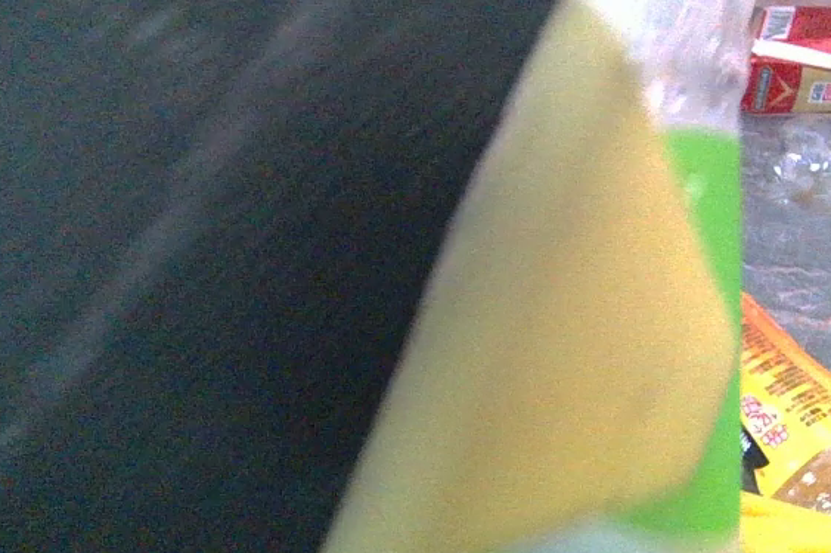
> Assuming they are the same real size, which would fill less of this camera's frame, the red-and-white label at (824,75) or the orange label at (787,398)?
The red-and-white label
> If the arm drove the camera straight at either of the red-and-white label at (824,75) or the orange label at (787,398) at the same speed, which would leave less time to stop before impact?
The orange label
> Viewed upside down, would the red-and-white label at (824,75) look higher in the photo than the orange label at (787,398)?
No
